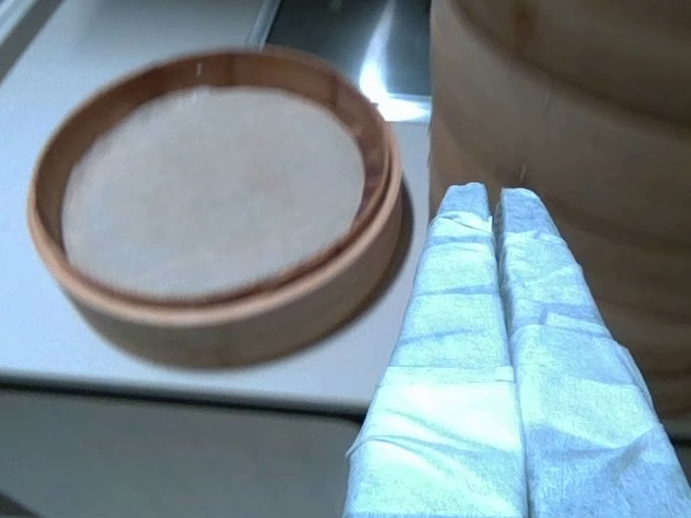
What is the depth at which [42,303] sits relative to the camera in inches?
20.42

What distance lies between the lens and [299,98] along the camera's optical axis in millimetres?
569

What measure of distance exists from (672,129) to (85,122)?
449mm

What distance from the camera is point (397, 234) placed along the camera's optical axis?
503 mm

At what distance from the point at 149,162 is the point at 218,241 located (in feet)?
0.336

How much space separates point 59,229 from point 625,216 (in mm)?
399

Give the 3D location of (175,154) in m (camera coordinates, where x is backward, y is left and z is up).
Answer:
(-0.546, 0.134, 0.084)

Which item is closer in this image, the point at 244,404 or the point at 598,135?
the point at 598,135

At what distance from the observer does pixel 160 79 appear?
568mm

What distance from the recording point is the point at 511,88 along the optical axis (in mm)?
271

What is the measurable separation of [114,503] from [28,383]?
1.002ft

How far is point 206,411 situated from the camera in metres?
0.484

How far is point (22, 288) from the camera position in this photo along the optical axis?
1.731ft

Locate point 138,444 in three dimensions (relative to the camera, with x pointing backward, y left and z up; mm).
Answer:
(-565, 164, -150)

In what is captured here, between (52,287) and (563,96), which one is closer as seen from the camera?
(563,96)

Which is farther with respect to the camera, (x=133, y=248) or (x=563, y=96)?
(x=133, y=248)

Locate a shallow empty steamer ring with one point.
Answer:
[215, 203]

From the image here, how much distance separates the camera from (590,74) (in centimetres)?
23.7
